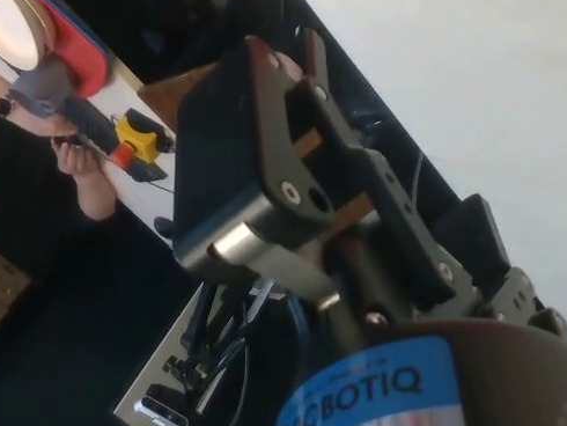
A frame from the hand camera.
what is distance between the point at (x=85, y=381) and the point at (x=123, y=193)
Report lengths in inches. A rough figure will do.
46

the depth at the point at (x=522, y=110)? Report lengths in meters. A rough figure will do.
0.70

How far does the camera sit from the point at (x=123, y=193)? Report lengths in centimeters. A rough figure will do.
185

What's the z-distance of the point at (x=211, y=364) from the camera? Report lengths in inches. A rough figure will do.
45

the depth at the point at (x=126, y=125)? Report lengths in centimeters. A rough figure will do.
137

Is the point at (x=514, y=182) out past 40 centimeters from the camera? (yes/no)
Yes

